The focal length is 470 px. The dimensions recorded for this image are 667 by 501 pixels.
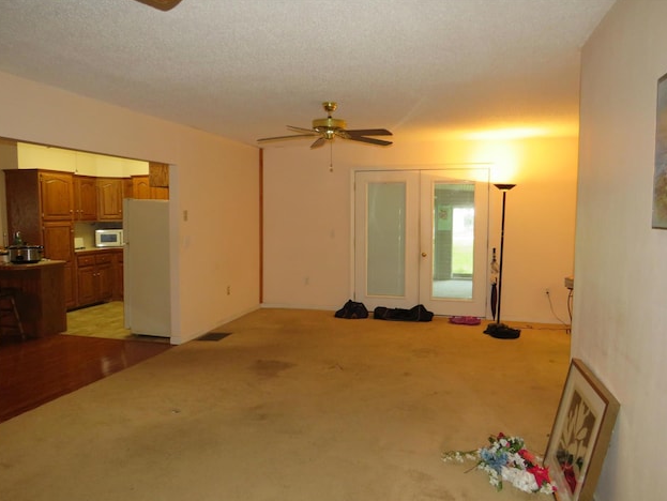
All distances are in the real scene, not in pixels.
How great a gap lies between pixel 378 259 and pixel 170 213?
3000mm

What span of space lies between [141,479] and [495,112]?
4.27m

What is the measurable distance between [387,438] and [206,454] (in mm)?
1145

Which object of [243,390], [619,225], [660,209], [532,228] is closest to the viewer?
[660,209]

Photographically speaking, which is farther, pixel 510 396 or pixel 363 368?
pixel 363 368

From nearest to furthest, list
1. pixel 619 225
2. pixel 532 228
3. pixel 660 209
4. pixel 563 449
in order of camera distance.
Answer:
1. pixel 660 209
2. pixel 619 225
3. pixel 563 449
4. pixel 532 228

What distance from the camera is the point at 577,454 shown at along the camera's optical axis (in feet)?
7.62

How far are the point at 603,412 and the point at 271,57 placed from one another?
268 centimetres

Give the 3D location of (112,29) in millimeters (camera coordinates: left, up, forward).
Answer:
(1198, 1201, 2584)

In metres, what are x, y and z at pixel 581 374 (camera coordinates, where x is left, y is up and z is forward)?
(-1.33, -0.66, 2.54)

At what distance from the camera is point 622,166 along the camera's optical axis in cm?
211

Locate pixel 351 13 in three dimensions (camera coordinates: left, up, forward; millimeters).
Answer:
(-91, 1183, 2368)

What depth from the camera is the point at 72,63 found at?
10.3ft

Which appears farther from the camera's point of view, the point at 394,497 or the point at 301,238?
the point at 301,238

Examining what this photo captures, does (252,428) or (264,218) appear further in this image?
(264,218)

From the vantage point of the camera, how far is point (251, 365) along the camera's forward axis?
4.55m

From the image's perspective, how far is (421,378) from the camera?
4.18 metres

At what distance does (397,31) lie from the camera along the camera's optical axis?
102 inches

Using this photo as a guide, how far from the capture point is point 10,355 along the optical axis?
4917mm

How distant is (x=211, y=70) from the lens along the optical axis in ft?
10.7

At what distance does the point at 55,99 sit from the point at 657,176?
4004 mm

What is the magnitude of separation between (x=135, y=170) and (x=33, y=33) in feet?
18.3

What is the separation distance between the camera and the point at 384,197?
6.80 m
